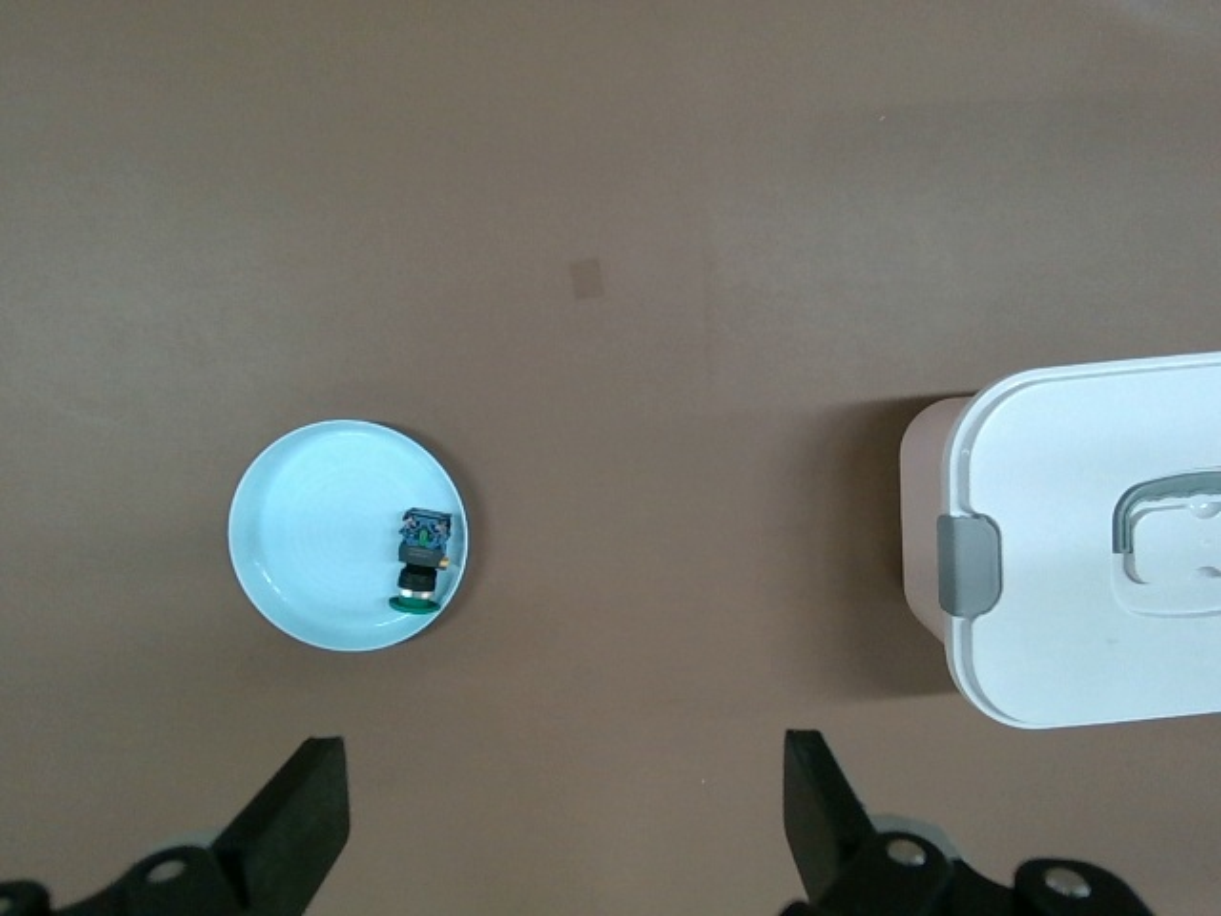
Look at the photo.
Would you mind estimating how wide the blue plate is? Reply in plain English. The width across the blue plate works out to 18.6 cm.
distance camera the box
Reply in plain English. The depth of the box is 46.6 cm.
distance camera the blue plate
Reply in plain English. The distance from the camera to the blue plate is 59.0 cm.
